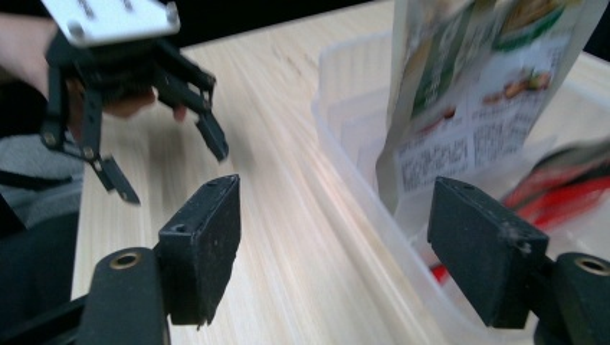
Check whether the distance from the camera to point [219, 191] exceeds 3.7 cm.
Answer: yes
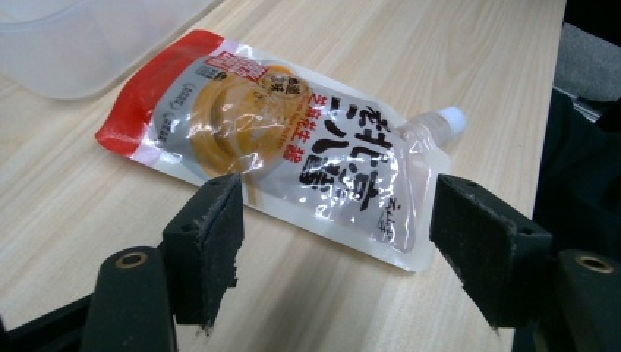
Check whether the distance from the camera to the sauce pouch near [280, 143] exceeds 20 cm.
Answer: no
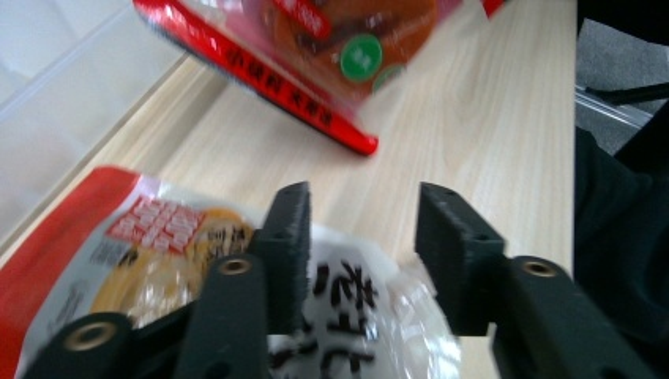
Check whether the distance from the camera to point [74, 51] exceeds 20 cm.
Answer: no
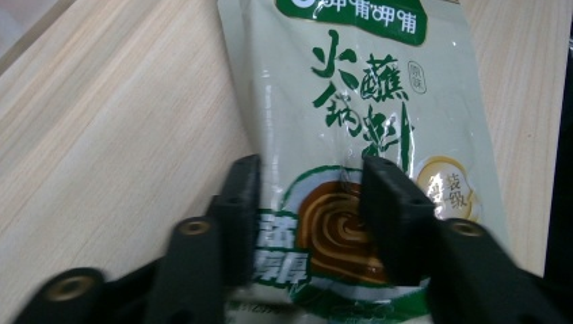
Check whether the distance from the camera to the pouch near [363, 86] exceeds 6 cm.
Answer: yes
